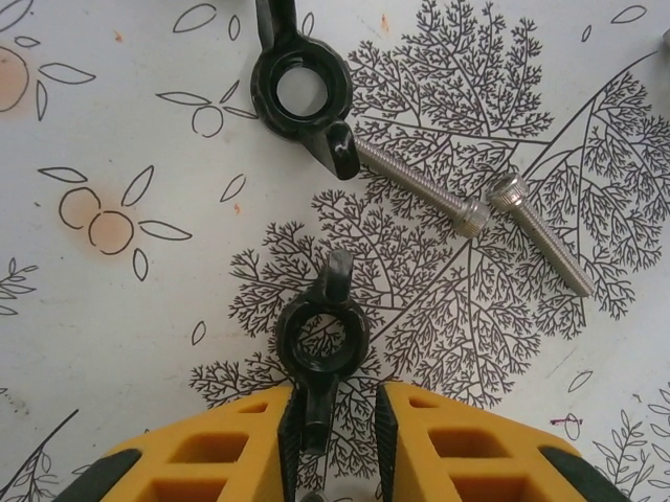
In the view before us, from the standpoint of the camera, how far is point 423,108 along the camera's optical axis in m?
0.092

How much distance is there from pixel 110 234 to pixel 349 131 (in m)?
0.056

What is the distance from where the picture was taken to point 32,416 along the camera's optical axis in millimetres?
90

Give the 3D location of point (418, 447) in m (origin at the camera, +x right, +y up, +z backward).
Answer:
(0.014, -0.030, -0.064)

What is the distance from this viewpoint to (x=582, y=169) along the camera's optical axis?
9.8cm

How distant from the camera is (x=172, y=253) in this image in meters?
0.089

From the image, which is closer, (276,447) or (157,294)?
(276,447)

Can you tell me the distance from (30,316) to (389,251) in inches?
3.13

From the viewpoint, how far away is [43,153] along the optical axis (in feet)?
0.278

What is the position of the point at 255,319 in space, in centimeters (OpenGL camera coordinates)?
(-1.7, -1.5, -9.3)

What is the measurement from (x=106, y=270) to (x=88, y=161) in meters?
0.023

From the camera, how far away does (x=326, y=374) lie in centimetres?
8.9

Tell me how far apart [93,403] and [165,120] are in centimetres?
6.4

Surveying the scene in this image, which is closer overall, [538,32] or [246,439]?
[246,439]

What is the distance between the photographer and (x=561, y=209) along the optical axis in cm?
9.8

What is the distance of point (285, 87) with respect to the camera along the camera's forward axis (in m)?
0.088
